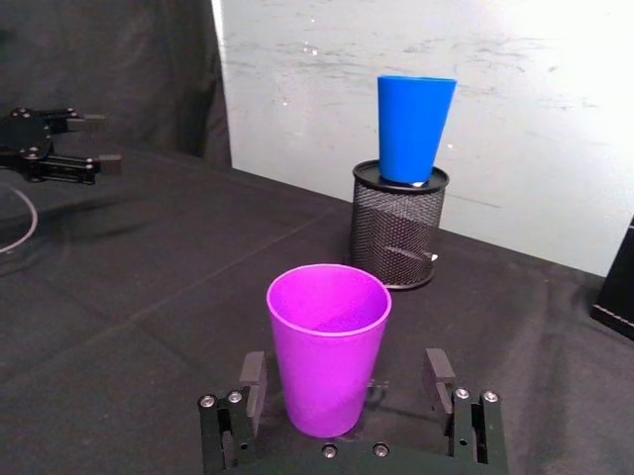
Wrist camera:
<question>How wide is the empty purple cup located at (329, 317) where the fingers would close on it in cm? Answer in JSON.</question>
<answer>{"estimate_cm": 5.2}</answer>
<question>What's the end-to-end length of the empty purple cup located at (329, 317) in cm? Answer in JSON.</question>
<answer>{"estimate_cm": 9.4}</answer>
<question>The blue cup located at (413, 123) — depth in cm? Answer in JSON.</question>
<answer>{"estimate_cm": 30.1}</answer>
